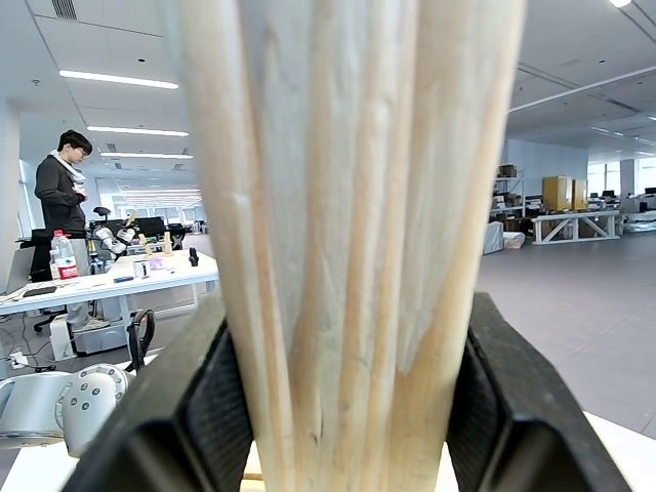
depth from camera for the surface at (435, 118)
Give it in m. About 0.051m.
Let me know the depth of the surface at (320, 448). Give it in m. About 0.071m from the camera.
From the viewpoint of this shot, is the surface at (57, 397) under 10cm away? No.
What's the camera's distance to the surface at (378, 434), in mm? Its depth is about 69mm.
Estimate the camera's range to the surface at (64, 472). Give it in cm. Looks like 40.3cm.
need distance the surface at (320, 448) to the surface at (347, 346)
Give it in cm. Straight line: 2.8cm.
